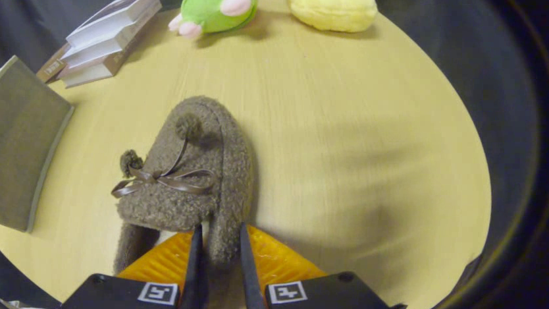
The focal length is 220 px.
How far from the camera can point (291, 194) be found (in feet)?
0.651

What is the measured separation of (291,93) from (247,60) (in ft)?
0.327

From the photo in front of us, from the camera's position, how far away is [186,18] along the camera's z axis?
0.265m

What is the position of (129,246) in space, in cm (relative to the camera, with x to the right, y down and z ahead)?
(-10.2, 8.2, 12.0)

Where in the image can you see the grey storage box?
(6, 143)

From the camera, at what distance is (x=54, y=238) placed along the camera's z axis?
0.154 m

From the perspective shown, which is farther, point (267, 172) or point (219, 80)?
point (219, 80)

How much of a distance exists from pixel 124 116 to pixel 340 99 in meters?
0.296

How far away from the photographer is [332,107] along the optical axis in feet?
0.797

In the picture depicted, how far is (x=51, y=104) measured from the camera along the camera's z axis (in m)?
0.202

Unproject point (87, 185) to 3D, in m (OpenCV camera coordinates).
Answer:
(-0.236, 0.051, 0.198)

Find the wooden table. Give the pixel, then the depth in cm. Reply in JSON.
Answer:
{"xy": [338, 130], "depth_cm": 22.9}

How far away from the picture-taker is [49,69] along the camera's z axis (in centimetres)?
25.2

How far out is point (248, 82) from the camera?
10.54 inches

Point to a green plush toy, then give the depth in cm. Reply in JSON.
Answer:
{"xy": [216, 5], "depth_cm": 24.3}

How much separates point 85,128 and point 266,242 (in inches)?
13.09

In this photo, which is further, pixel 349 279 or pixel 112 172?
pixel 112 172

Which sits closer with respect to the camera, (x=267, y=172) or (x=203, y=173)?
(x=203, y=173)

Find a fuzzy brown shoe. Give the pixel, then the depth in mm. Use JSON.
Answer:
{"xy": [187, 176], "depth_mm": 137}

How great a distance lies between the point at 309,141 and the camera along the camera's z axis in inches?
8.85

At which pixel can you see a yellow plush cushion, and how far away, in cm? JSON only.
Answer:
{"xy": [332, 4], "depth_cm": 24.8}

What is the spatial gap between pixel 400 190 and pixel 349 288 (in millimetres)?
161
